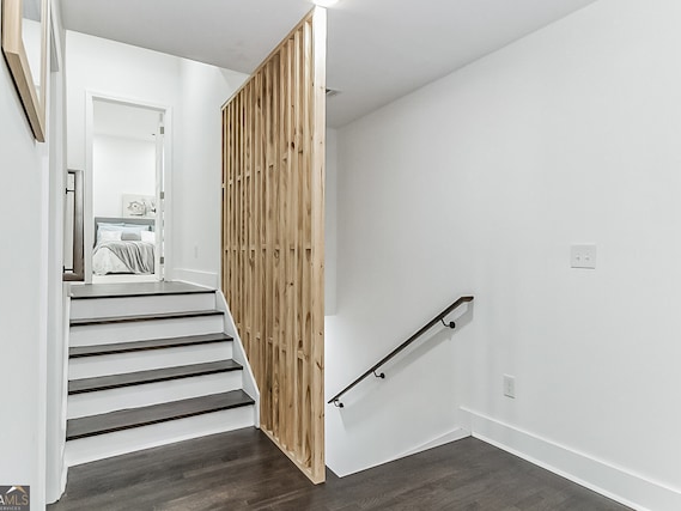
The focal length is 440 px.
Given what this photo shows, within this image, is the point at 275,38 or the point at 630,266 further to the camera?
the point at 275,38

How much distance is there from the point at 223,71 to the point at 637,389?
12.9 ft

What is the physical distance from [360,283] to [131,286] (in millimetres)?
2406

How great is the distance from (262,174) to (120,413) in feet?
5.96

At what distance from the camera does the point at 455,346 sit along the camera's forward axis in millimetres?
3112

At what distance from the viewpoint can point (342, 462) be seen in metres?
4.51

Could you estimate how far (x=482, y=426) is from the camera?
286 cm

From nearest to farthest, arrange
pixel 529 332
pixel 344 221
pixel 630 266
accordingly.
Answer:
pixel 630 266 → pixel 529 332 → pixel 344 221

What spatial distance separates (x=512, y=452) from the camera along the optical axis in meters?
2.62

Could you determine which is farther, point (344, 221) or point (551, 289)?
point (344, 221)

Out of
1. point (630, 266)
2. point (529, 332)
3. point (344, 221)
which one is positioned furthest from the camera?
point (344, 221)

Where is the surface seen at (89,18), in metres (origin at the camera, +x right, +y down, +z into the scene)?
(-1.41, -1.33, 2.43)

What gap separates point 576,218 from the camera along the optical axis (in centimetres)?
236

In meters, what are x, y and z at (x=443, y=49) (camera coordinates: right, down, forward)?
(0.66, -1.32, 2.81)

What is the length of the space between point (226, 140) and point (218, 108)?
1.80ft

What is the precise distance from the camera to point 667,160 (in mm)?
2000

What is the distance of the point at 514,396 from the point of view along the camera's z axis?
105 inches

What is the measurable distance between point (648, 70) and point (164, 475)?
3.16m

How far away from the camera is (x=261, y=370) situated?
302 cm

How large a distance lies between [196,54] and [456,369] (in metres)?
2.77

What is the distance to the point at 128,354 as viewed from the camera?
3.02m

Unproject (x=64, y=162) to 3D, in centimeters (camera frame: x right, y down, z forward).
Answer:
(-156, -53, 244)
